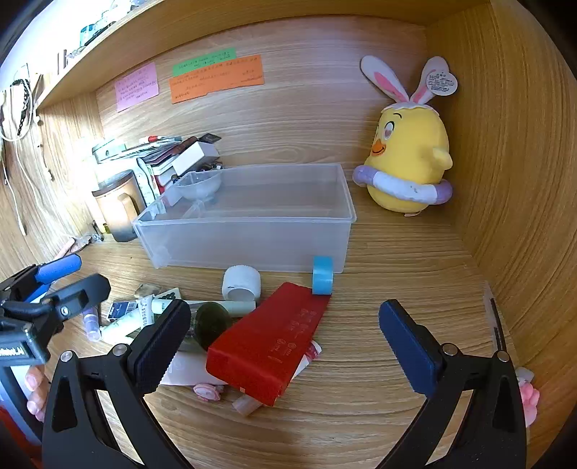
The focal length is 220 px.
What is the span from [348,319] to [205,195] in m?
0.31

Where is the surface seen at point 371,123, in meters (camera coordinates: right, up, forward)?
(0.164, 0.219, 0.358)

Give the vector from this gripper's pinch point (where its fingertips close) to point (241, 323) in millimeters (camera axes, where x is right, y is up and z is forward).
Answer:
(-34, -26, 28)

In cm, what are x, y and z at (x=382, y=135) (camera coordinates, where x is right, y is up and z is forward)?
(14.4, 15.3, 28.0)

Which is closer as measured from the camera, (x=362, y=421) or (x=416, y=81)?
(x=362, y=421)

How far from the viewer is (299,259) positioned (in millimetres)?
236

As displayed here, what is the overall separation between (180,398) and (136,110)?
0.57 m

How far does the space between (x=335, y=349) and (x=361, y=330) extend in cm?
3.1

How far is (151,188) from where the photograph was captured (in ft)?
1.23

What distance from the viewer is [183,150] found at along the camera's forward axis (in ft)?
1.21

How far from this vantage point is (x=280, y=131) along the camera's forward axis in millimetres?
397

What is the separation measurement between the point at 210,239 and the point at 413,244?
256 mm

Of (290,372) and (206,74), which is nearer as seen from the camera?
(290,372)

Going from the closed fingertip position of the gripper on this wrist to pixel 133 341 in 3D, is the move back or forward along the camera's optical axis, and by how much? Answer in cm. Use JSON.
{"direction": "back", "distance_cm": 6.4}

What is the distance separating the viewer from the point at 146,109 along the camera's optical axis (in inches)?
14.92

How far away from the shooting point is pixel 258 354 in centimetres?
12.9

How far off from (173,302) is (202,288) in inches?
6.02

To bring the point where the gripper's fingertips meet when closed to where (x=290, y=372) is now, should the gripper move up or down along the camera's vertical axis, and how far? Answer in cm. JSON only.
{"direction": "down", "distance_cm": 4.7}

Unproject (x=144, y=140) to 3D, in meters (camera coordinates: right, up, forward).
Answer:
(-0.335, 0.235, 0.414)

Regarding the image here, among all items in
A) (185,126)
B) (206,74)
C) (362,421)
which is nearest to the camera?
(362,421)

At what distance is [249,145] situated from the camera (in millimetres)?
420

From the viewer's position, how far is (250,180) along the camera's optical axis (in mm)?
348

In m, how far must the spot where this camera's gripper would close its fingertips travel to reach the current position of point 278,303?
0.07

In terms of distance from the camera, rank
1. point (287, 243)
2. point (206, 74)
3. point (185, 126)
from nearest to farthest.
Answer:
1. point (287, 243)
2. point (206, 74)
3. point (185, 126)

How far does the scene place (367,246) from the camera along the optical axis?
0.27 meters

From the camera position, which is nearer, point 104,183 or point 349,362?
point 349,362

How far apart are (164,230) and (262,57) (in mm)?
347
